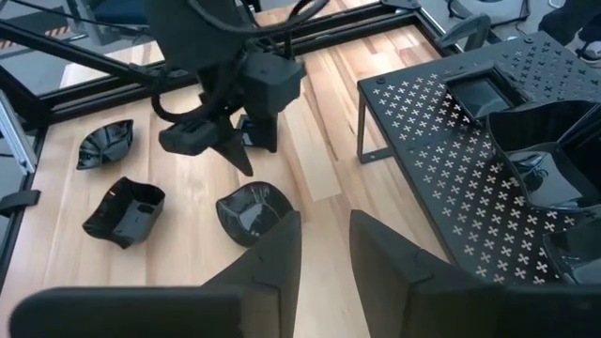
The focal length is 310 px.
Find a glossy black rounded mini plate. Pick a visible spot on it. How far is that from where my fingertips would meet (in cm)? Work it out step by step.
Where the fingertips would meet: at (327, 222), depth ≈ 10.9 cm
Glossy black rounded mini plate: at (105, 145), depth ≈ 48.2 cm
Forward = object depth - fingertip depth = 48.2 - 10.9 = 37.3 cm
Right of the fingertips ≈ -31.7 cm
Down from the fingertips ≈ -5.8 cm
Straight-line distance = sqrt(forward^2 + right^2 + down^2) = sqrt(37.3^2 + (-31.7)^2 + (-5.8)^2) = 49.3 cm
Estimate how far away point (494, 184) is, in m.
0.246
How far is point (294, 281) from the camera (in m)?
0.076
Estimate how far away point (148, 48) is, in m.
0.653
